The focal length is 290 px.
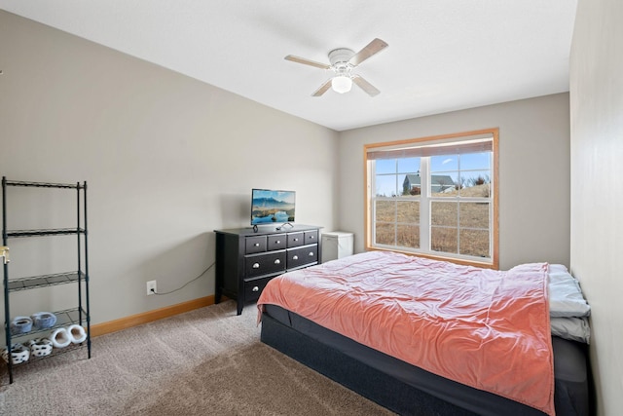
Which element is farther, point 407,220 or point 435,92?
point 407,220

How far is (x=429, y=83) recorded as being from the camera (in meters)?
3.10

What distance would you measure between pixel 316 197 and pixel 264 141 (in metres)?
1.35

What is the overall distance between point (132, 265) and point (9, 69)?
1.75 meters

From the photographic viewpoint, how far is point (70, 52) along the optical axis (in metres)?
2.35

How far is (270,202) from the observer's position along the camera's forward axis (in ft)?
11.9

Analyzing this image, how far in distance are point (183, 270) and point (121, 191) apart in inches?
40.0

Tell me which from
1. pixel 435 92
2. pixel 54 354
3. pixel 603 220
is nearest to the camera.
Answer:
pixel 603 220

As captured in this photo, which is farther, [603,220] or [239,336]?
[239,336]

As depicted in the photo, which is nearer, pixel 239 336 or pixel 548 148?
pixel 239 336

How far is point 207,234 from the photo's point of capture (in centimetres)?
332

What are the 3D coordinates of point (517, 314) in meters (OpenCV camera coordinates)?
(1.14, 0.59, 1.58)

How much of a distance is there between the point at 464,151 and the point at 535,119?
826mm

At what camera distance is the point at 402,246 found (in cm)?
461

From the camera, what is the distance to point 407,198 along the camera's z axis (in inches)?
179

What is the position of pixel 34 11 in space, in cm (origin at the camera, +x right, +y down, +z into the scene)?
(-198, -141, 205)

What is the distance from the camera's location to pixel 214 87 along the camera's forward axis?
3312 mm

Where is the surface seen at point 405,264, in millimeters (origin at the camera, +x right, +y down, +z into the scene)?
(944, 567, 2881)

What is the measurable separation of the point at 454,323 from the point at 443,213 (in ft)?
9.78

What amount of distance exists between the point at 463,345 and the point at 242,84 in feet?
10.2

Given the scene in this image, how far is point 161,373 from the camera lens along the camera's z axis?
201cm

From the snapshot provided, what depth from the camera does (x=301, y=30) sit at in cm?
217

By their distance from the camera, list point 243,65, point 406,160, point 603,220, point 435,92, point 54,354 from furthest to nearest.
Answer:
point 406,160 → point 435,92 → point 243,65 → point 54,354 → point 603,220
